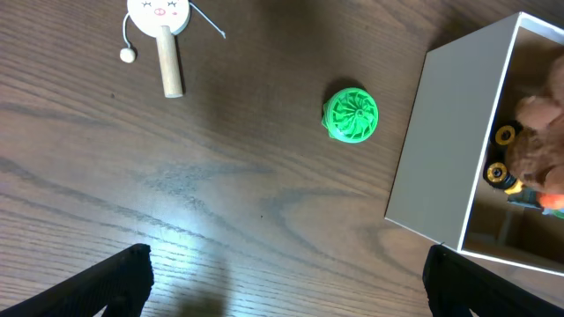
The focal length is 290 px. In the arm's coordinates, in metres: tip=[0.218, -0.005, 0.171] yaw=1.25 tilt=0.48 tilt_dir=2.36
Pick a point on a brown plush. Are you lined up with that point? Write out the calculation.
Brown plush: at (535, 152)
Spot straight below the gripper: (240, 188)
Gap right in the image ≈ 0.244 m
Gap up in the image ≈ 0.037 m
Image right, in the arm's axes = (cos(yaw), sin(yaw)) = (cos(1.25), sin(1.25)) = (0.315, 0.949)
Image up, in the arm's axes = (-sin(yaw), cos(yaw)) = (-0.949, 0.315)
Move = gap right × image right + gap up × image up = 0.244 × (0.315, 0.949) + 0.037 × (-0.949, 0.315) = (0.042, 0.243) m
New position = tip + move = (0.218, -0.005) + (0.042, 0.243) = (0.260, 0.238) m
Distance to move = √(0.042² + 0.243²) = 0.247 m
Lined up (within 0.02 m)? 0.247 ≥ 0.02, so no
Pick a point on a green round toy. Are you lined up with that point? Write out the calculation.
Green round toy: at (349, 121)
Spot straight below the gripper: (240, 188)
Gap right in the image ≈ 0.097 m
Gap up in the image ≈ 0.064 m
Image right, in the arm's axes = (cos(yaw), sin(yaw)) = (cos(1.25), sin(1.25)) = (0.315, 0.949)
Image up, in the arm's axes = (-sin(yaw), cos(yaw)) = (-0.949, 0.315)
Move = gap right × image right + gap up × image up = 0.097 × (0.315, 0.949) + 0.064 × (-0.949, 0.315) = (-0.030, 0.112) m
New position = tip + move = (0.218, -0.005) + (-0.030, 0.112) = (0.188, 0.107) m
Distance to move = √((-0.030)² + 0.112²) = 0.116 m
Lined up (within 0.02 m)? 0.116 ≥ 0.02, so no
